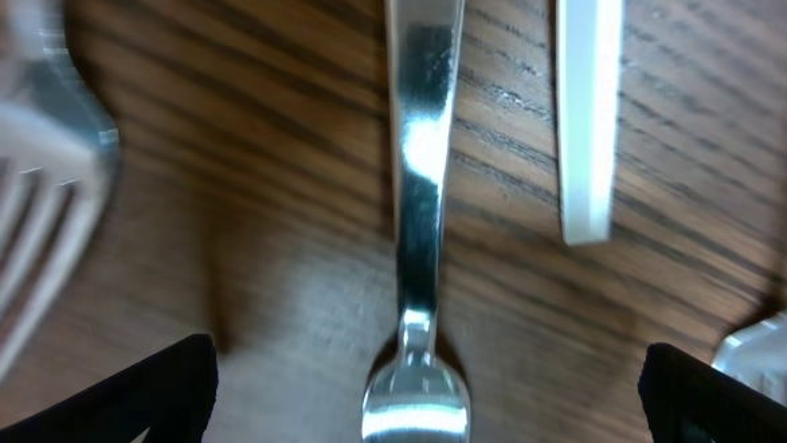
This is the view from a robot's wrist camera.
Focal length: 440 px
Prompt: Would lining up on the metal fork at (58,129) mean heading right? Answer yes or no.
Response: No

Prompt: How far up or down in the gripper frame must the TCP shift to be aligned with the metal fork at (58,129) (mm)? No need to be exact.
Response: up by 49

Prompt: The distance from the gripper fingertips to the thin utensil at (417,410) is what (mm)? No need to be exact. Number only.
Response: 13

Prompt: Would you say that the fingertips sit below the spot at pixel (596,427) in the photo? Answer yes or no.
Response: No

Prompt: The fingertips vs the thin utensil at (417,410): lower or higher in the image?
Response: Higher

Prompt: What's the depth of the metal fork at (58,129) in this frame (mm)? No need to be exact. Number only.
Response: 81

